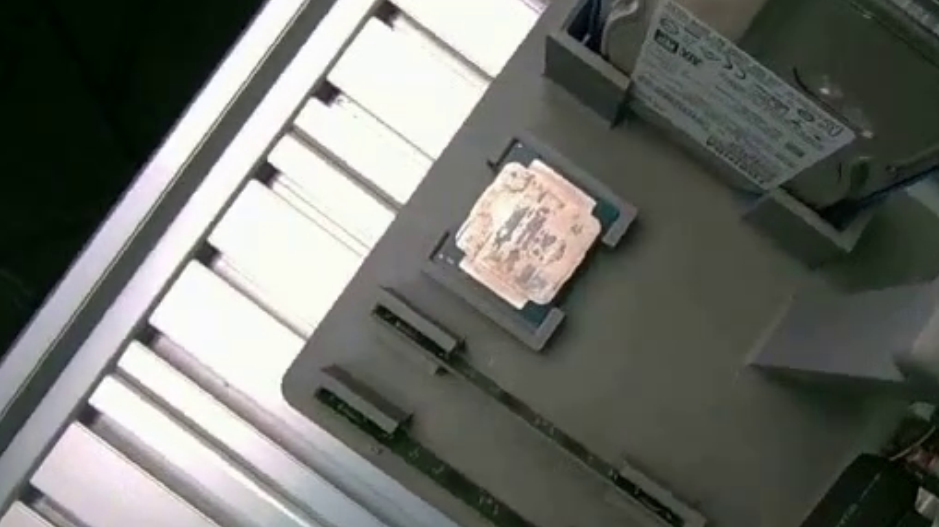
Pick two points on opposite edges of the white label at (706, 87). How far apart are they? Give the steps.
Real span ≈ 6.1 cm
Edges: (644, 43), (814, 163)
Apparent span = √((814 - 644)² + (163 - 43)²) = 208 px
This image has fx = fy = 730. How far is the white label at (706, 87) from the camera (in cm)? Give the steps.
Distance from the camera = focal length × real span / apparent span = 730 × 6.1 / 208 = 21.4 cm
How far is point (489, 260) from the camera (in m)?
0.26
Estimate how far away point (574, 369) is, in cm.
27.8
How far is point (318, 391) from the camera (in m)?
0.26
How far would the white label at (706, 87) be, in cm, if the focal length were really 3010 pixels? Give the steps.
Distance from the camera = focal length × real span / apparent span = 3010 × 6.1 / 208 = 88.3 cm
